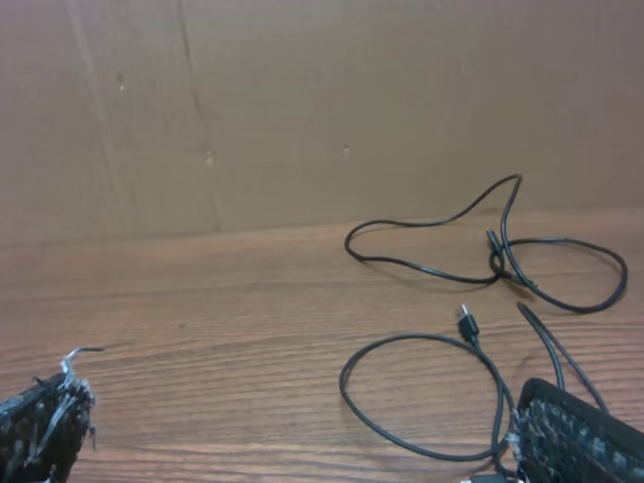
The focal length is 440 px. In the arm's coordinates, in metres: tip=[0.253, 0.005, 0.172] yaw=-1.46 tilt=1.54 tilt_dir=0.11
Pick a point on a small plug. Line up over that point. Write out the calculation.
Small plug: at (467, 326)
Spot straight below the gripper: below the picture
Error right in the picture ≈ 0.122 m
Error up in the picture ≈ 0.235 m
Picture right, in the arm's axes = (cos(yaw), sin(yaw)) = (cos(-1.46), sin(-1.46)) = (0.111, -0.994)
Picture up, in the arm's axes = (-sin(yaw), cos(yaw)) = (0.994, 0.111)
Move = error right * picture right + error up * picture up = 0.122 * (0.111, -0.994) + 0.235 * (0.994, 0.111) = (0.247, -0.095) m
Goal = tip + move = (0.253, 0.005) + (0.247, -0.095) = (0.500, -0.090) m
Length of the move = sqrt(0.247^2 + (-0.095)^2) = 0.265 m
Lined up before the move (within 0.02 m)? 0.265 >= 0.02, so no
